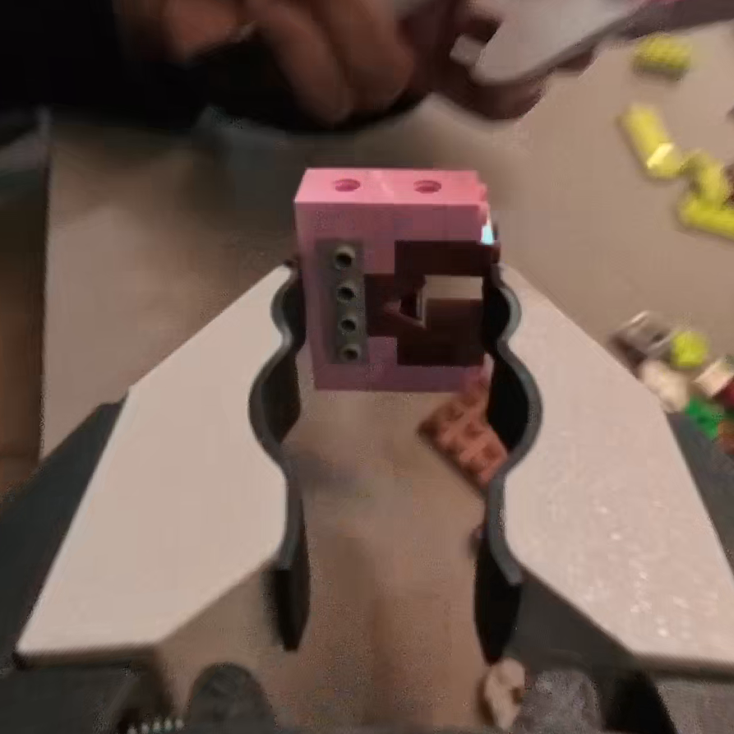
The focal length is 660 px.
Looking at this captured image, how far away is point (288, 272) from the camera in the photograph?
12.6 cm

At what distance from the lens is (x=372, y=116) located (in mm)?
233

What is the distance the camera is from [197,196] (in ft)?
0.743

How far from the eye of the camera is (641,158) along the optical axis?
0.313 meters

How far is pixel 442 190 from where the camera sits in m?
0.130

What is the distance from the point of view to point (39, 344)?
10.53 inches

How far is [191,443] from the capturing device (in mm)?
88

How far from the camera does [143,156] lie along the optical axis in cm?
23.0
